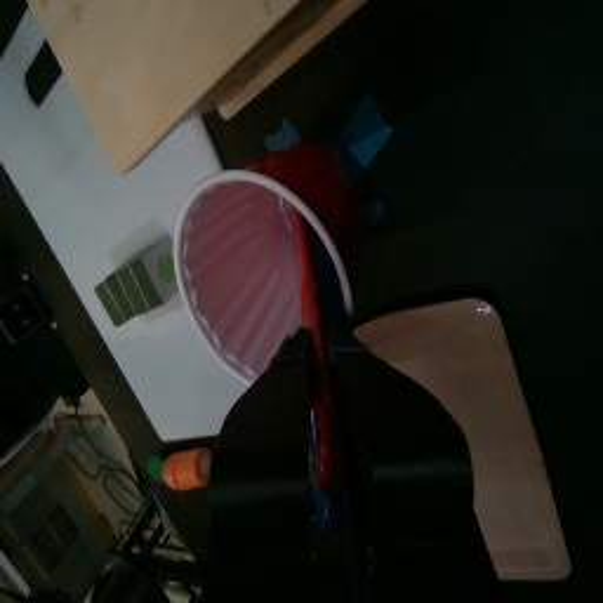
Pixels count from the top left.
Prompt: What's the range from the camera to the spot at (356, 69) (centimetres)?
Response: Around 23.3 cm

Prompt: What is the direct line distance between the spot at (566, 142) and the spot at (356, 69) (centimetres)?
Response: Around 12.5 cm

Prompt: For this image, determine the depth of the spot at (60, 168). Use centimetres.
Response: Around 38.2 cm

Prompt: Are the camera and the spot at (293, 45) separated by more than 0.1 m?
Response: Yes

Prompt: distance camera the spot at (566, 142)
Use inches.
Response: Around 8.1 in

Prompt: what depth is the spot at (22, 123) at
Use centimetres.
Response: Around 37.8 cm

